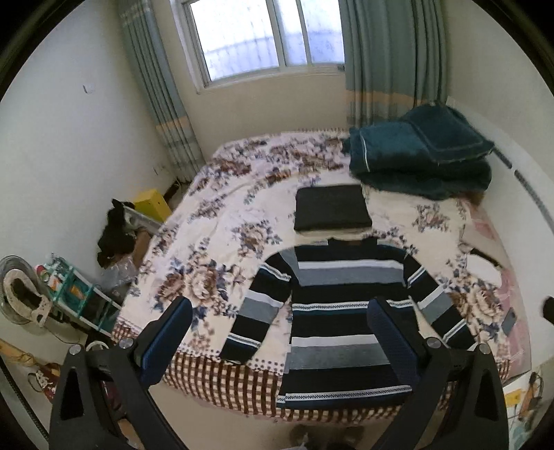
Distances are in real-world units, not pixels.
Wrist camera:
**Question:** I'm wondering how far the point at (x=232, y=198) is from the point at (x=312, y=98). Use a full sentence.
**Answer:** The distance of the point at (x=312, y=98) from the point at (x=232, y=198) is about 3.7 feet.

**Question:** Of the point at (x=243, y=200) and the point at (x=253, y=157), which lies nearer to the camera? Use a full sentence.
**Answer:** From the camera's viewpoint, the closer of the point at (x=243, y=200) and the point at (x=253, y=157) is the point at (x=243, y=200).

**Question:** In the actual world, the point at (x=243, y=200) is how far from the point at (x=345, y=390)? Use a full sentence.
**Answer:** Measured point to point, the point at (x=243, y=200) and the point at (x=345, y=390) are 3.0 feet apart.

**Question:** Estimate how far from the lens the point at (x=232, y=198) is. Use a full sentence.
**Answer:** In this image, the depth of the point at (x=232, y=198) is roughly 3.5 feet.

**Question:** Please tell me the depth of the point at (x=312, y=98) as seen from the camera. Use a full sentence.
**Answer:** The estimated depth of the point at (x=312, y=98) from the camera is 4.8 feet.

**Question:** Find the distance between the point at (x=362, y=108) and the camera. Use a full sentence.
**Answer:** The point at (x=362, y=108) has a depth from the camera of 4.4 feet.

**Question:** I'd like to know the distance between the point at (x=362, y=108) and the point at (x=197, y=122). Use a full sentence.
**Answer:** A straight line from the point at (x=362, y=108) to the point at (x=197, y=122) would be 5.0 feet long.

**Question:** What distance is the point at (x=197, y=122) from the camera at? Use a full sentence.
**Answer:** The z-distance from the camera to the point at (x=197, y=122) is 5.8 feet.

